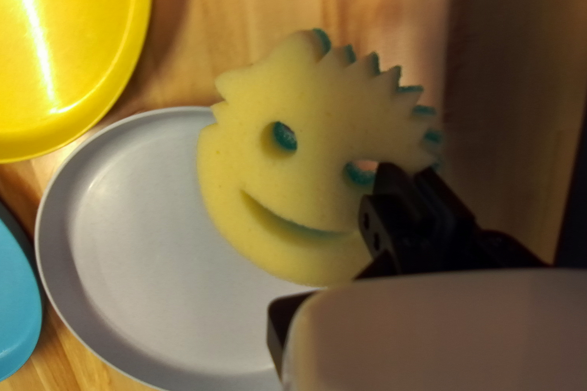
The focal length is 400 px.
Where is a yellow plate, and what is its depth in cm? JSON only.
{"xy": [11, 69], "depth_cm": 25.3}
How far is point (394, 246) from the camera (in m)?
0.111
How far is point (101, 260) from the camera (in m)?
0.311
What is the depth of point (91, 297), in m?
0.326
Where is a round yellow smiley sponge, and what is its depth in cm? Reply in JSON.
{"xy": [319, 115], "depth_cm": 14.6}
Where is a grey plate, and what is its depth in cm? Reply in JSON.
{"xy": [160, 296], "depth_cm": 32.1}
